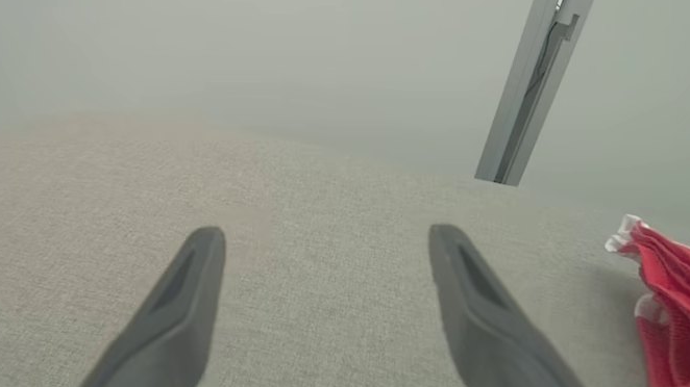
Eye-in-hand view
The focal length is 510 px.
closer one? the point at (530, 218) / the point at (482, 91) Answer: The point at (530, 218)
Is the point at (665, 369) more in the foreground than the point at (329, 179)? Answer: Yes
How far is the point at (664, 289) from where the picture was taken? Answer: 25.5 cm
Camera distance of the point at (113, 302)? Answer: 25.8 cm
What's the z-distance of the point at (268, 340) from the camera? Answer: 25.3 cm
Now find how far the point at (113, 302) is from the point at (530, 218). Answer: 30.3 cm
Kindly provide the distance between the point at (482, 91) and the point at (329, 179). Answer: 36.2 cm
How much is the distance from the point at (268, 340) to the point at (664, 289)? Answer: 19.5 cm
